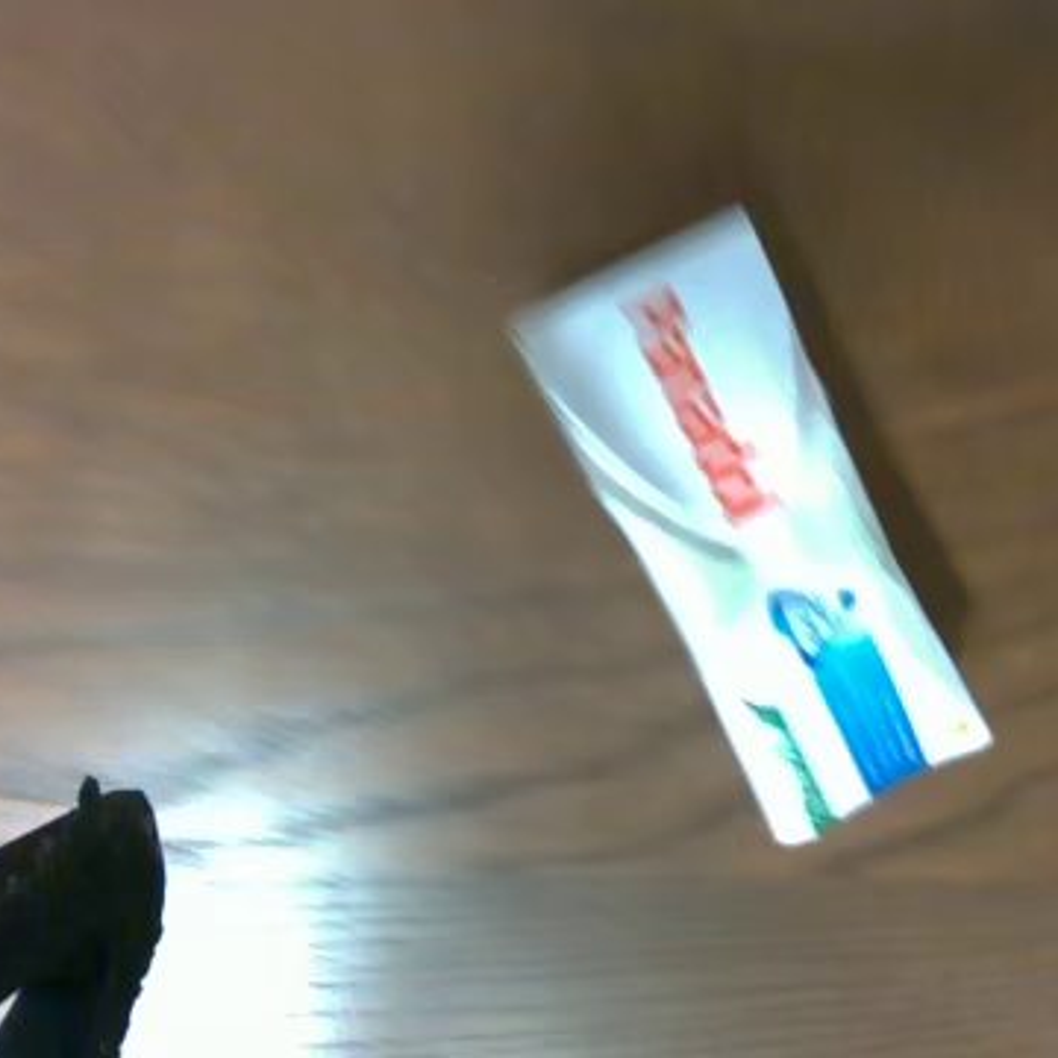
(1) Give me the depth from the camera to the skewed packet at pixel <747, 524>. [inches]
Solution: 7 inches or so.
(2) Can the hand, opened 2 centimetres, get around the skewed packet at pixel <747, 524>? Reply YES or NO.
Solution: NO
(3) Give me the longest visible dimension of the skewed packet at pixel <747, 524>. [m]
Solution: I make the skewed packet at pixel <747, 524> about 0.12 metres.
